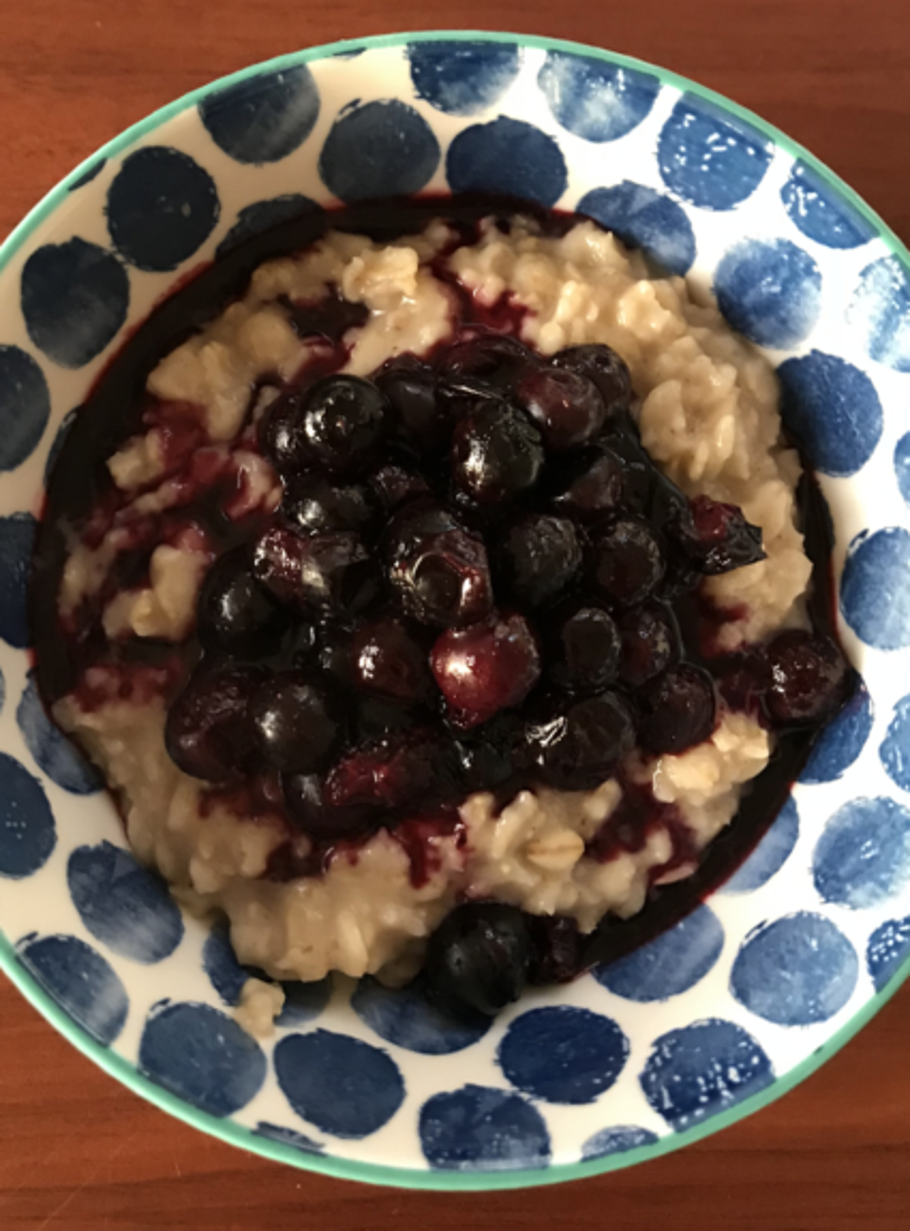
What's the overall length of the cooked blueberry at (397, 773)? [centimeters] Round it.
2cm
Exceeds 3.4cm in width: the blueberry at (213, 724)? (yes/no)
no
